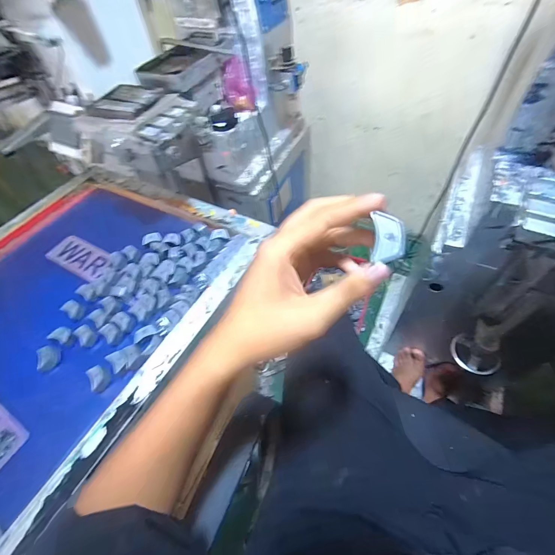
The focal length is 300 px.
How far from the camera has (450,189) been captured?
68.4 centimetres

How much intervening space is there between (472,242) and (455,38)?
25.35 inches

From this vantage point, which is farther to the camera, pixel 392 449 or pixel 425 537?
pixel 392 449

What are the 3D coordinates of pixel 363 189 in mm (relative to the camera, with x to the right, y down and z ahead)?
(370, -378, 1287)

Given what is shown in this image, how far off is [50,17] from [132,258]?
2.045 ft

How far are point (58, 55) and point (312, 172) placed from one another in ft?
2.961

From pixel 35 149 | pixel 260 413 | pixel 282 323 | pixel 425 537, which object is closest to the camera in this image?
pixel 282 323

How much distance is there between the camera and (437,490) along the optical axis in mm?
401

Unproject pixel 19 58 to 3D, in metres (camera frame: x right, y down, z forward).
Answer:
(-0.699, -0.594, 0.811)

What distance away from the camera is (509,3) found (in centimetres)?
70.4

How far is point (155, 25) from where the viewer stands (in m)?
1.159

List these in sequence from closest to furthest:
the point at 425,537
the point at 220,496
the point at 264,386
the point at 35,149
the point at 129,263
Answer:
the point at 425,537
the point at 220,496
the point at 129,263
the point at 264,386
the point at 35,149

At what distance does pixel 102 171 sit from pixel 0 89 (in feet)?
1.401

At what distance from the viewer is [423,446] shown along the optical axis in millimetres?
502

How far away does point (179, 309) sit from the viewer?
0.519 meters

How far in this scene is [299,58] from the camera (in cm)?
102.2

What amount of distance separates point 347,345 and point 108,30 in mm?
1002

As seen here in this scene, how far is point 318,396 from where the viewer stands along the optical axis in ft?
1.605

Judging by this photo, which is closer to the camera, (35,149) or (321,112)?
(321,112)

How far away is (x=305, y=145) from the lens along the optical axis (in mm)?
897

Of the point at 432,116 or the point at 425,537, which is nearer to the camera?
the point at 425,537

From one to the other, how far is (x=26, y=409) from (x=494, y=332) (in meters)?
0.830

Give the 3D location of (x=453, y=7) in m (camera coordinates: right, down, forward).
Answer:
(0.452, -0.692, 0.767)
